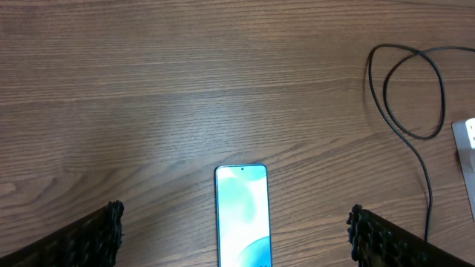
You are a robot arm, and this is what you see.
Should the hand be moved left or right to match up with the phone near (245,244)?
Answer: From what I can see, right.
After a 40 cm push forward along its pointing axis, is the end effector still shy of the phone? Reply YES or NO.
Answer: NO
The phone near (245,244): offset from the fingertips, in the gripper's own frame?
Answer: It's 1.0 cm to the right, 20.7 cm down and 15.8 cm forward in the gripper's frame.
